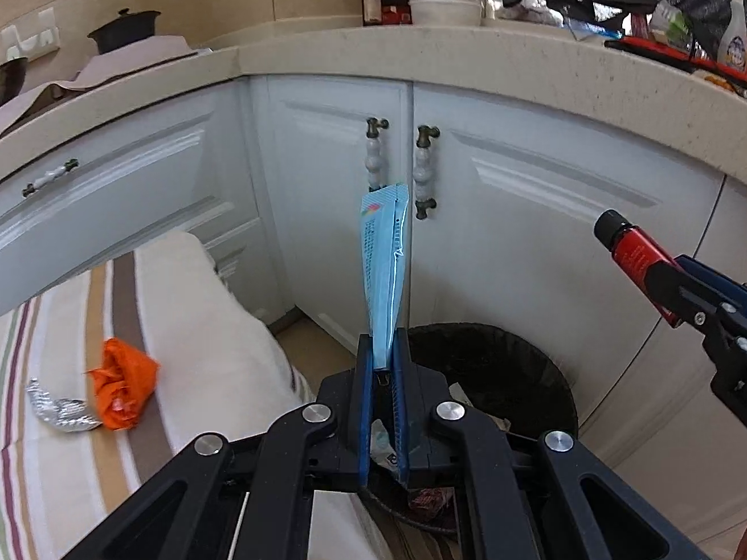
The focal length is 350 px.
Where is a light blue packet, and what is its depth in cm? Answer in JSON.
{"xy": [384, 207], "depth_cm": 15.1}
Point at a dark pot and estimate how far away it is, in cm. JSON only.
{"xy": [131, 27], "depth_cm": 51.3}
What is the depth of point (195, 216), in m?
0.634
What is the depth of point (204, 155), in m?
0.594
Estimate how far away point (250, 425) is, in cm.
16.6
